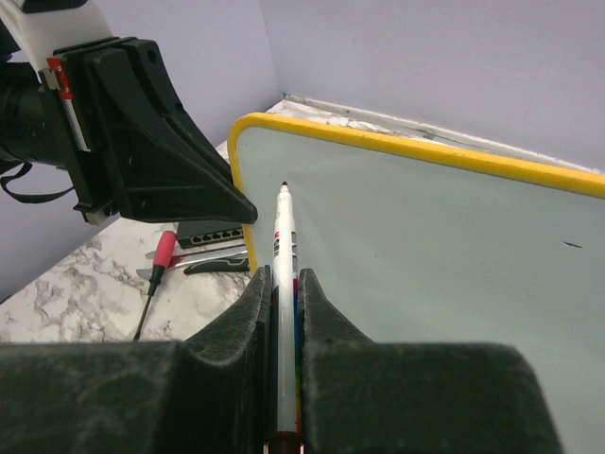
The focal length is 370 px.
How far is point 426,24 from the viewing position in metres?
0.55

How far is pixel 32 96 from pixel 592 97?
0.60m

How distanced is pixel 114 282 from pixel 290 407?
0.51 m

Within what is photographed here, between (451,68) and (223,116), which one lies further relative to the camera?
(223,116)

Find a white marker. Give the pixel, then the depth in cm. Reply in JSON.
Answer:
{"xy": [283, 232], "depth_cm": 15.8}

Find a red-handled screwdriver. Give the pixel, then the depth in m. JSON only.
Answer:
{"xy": [157, 257], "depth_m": 0.503}

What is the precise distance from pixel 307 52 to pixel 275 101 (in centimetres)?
15.3

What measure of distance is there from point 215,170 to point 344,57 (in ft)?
1.83

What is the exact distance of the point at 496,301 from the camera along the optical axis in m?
0.17

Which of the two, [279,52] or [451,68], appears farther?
[279,52]

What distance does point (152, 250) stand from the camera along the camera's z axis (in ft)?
1.82

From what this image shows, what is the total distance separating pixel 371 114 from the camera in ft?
2.35

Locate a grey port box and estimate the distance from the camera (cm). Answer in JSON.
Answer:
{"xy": [203, 232], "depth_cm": 52.7}

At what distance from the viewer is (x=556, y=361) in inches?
6.54

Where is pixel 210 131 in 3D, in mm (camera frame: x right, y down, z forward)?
(-193, -198, 751)

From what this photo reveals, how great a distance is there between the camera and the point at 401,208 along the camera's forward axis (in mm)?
177

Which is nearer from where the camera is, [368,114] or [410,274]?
[410,274]

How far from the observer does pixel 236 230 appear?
52.5cm

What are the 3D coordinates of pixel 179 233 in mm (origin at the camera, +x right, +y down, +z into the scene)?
(-182, 5, 534)

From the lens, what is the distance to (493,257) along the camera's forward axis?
160mm
